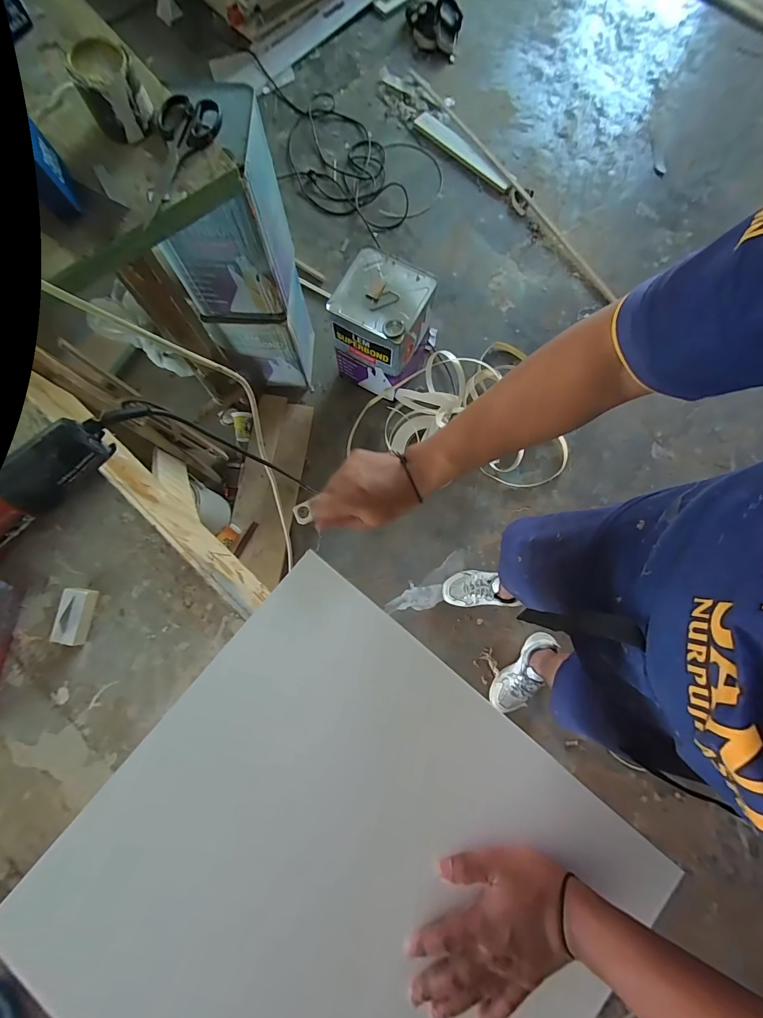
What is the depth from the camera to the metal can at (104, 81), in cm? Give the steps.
Edges: (84, 38), (138, 141)
Physical span across the view ≈ 14.3 cm
Span in the image = sqrt((138 - 84)^2 + (141 - 38)^2) = 116 px
Focal length ≈ 380 px
Distance from the camera = focal length * physical span / span in the image = 380 * 14.3 / 116 = 46.8 cm
